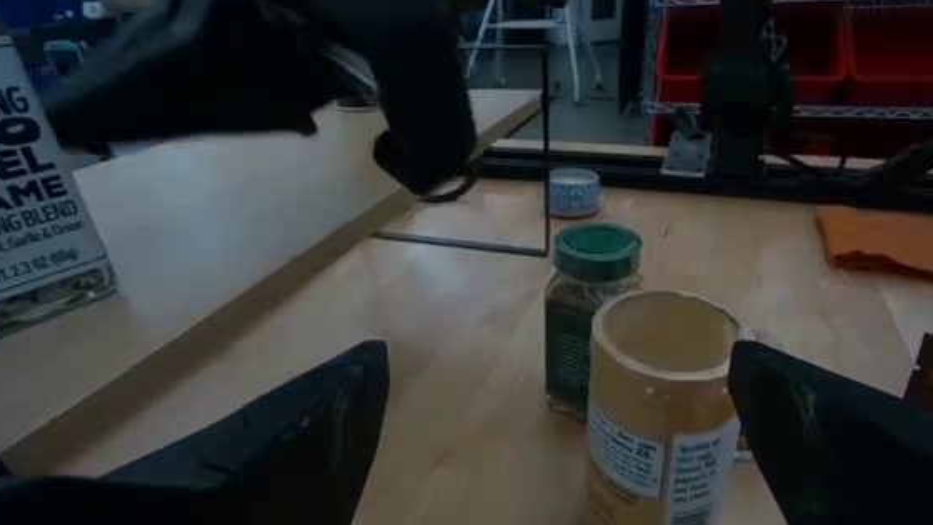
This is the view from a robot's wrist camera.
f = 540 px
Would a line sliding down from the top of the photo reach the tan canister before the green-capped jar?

No

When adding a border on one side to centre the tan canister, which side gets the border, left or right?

Right

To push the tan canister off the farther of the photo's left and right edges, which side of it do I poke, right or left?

Right

